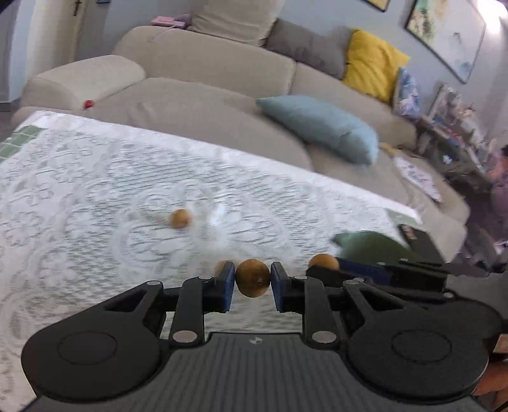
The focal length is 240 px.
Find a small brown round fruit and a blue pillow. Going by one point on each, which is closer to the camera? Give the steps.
Small brown round fruit: at (253, 273), depth ≈ 13.9 cm
Blue pillow: at (320, 123), depth ≈ 72.4 cm
Comparison: 13.9 < 72.4
Closer to the camera: small brown round fruit
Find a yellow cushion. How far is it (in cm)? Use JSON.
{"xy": [374, 62], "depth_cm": 108.3}
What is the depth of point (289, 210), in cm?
42.8
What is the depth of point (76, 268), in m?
0.206
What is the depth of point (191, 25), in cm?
96.1
